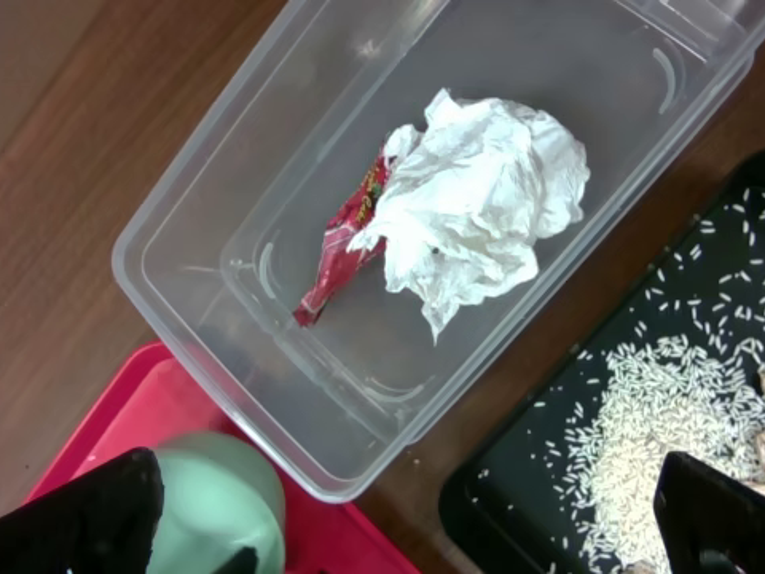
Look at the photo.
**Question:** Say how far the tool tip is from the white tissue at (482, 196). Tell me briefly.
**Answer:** 21.9 cm from the fingertips.

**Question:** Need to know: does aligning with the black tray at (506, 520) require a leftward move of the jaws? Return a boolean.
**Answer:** False

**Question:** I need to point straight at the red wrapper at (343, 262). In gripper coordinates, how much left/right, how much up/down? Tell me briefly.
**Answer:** It's 4.2 cm left and 5.2 cm down.

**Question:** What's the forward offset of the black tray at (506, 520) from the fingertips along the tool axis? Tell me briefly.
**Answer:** The black tray at (506, 520) is 15.4 cm ahead.

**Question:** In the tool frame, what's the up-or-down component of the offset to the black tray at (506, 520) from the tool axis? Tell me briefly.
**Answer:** Around 18.9 cm down, I think.

